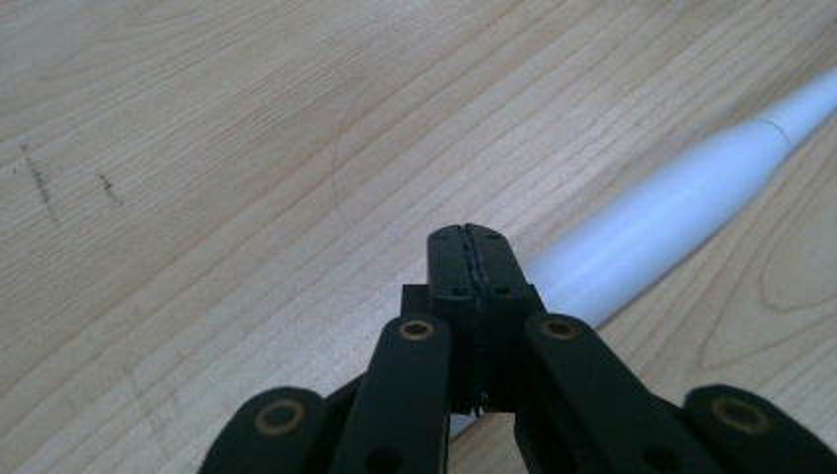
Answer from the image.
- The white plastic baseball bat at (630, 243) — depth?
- 12.9cm
